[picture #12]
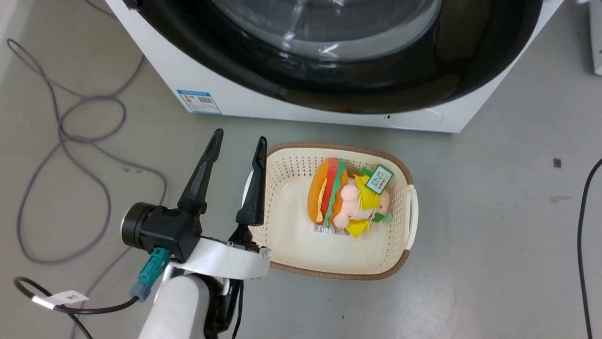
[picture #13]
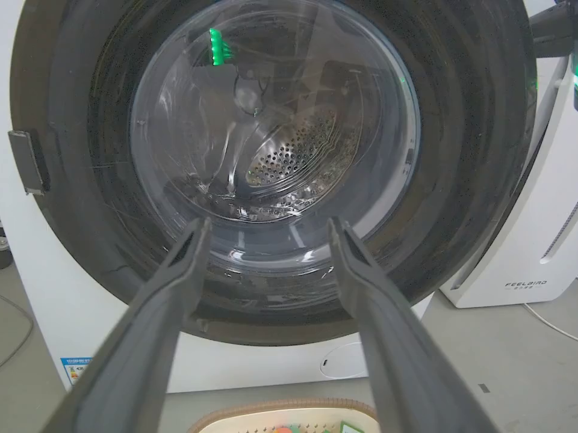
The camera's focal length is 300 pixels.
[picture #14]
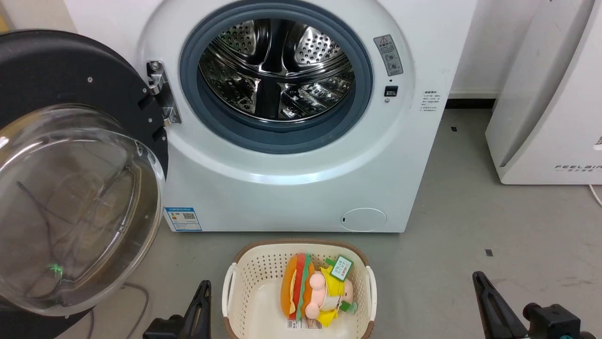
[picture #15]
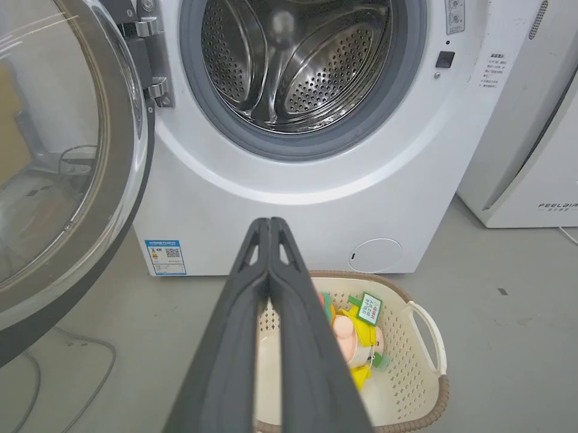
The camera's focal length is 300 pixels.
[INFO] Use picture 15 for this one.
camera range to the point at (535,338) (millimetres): 629
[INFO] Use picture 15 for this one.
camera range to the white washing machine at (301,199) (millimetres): 553
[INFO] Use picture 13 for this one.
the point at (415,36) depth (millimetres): 284
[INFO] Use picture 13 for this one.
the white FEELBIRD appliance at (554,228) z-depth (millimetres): 724
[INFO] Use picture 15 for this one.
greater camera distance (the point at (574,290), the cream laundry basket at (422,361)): point at (574,290)
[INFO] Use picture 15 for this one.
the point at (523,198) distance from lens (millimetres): 810
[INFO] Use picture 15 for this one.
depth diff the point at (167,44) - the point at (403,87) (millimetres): -62
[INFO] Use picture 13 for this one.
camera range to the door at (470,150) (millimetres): 322
